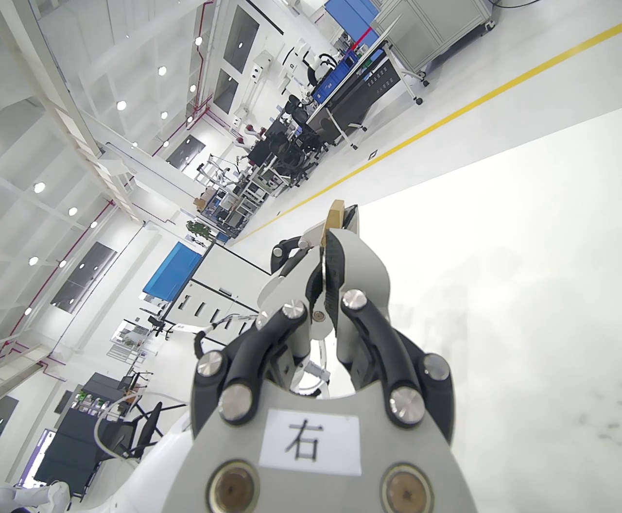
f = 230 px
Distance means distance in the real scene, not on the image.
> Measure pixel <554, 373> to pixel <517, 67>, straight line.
Approximately 2057 mm
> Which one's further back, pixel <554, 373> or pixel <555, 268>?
Pixel <555, 268>
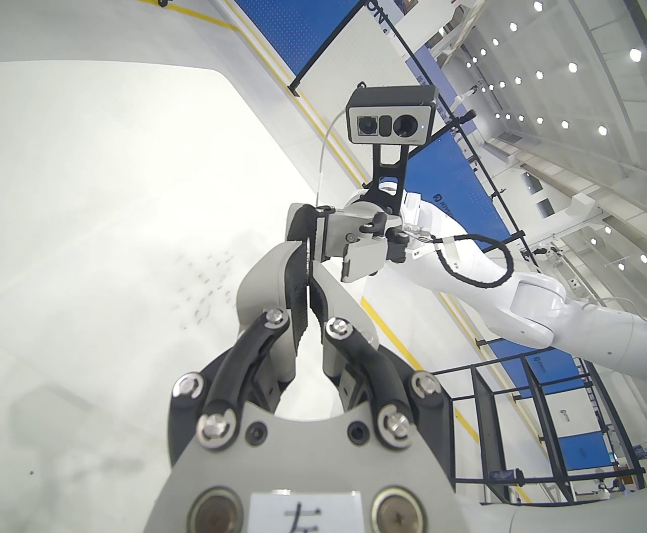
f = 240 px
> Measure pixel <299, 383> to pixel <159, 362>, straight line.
Approximately 188 mm
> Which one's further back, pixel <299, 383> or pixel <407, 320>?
Pixel <407, 320>
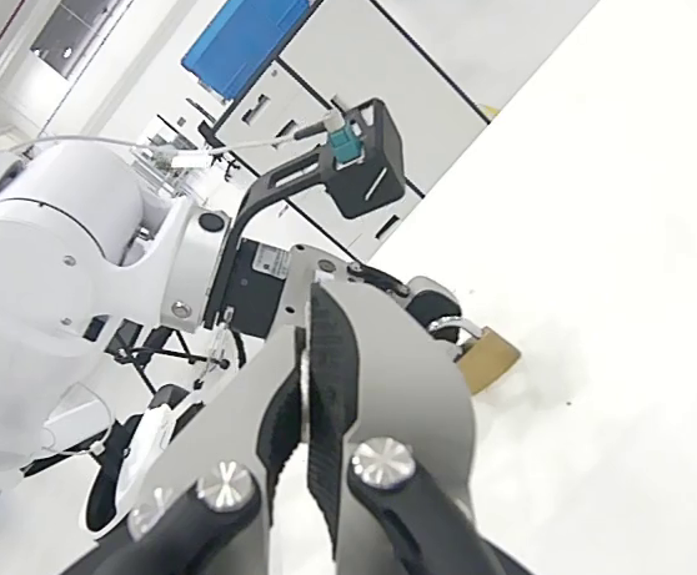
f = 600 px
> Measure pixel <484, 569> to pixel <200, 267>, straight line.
Approximately 323 mm
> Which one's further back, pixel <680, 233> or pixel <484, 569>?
Pixel <680, 233>
